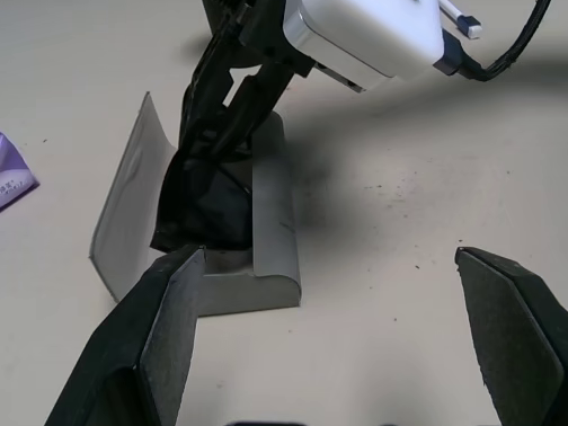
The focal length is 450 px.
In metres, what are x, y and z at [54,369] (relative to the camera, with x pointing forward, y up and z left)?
(0.208, -0.073, 0.108)

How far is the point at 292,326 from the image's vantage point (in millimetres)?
207

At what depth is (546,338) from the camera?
7.8 centimetres

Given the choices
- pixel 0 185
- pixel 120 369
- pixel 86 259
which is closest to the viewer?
pixel 120 369

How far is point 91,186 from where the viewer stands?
316mm

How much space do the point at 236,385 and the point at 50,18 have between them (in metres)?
0.663

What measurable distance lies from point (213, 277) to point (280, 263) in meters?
0.031

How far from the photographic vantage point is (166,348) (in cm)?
9.0

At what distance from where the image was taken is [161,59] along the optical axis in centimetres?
47.3

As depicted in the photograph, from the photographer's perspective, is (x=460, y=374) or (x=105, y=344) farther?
(x=460, y=374)

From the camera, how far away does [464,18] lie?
1.377 ft

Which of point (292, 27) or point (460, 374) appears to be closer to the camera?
point (292, 27)

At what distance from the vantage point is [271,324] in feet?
0.687

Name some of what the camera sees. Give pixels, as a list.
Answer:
- open grey glasses case (200, 221)

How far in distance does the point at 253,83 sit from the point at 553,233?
0.171 metres

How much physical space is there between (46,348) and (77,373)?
16.8 centimetres

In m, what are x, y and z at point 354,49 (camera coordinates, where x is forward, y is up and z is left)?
(0.138, 0.052, -0.022)

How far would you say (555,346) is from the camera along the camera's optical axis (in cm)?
7.5
